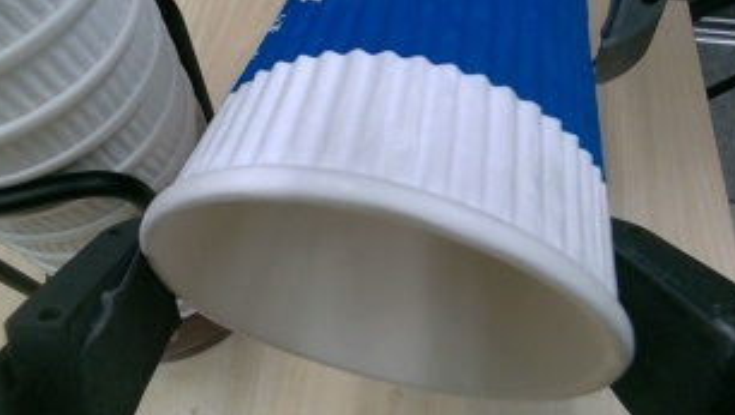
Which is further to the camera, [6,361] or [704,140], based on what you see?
[704,140]

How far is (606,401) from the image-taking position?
22.4 centimetres

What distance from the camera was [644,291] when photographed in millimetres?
71

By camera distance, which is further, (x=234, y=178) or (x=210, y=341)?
(x=210, y=341)

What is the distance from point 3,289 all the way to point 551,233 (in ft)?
0.87

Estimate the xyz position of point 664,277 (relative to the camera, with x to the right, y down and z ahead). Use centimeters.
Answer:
(3.7, 0.9, 6.9)

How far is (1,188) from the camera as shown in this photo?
0.369ft

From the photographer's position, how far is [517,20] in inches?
2.62

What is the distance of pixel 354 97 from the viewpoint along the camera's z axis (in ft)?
0.18

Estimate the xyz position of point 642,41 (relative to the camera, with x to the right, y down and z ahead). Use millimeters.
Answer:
(54, -33, 108)

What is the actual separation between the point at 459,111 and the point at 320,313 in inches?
2.42

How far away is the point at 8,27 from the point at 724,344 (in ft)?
0.38

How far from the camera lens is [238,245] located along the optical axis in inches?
3.73

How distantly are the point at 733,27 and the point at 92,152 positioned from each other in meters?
1.50

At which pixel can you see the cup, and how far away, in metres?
(409, 161), 0.050 metres

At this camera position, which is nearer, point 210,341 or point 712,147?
point 210,341

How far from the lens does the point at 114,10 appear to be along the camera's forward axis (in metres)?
0.11

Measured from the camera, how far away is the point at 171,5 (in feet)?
0.53
